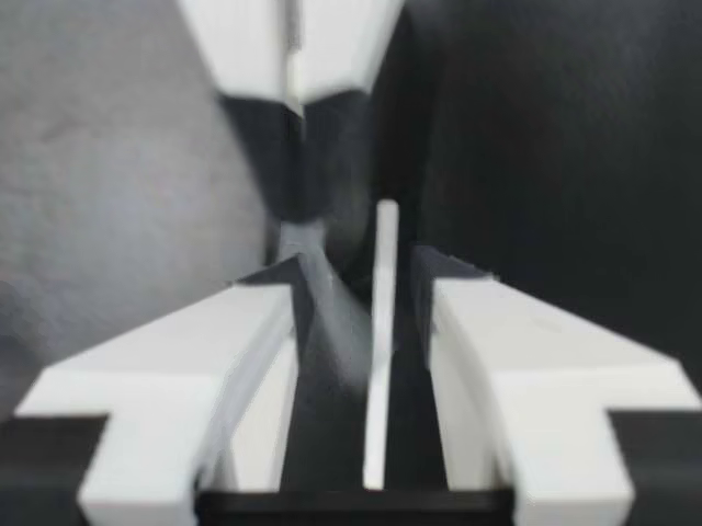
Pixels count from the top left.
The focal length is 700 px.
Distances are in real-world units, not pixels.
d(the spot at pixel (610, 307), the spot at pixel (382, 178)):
13 centimetres
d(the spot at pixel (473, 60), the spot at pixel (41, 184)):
25 centimetres
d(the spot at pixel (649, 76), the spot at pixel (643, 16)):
3 centimetres
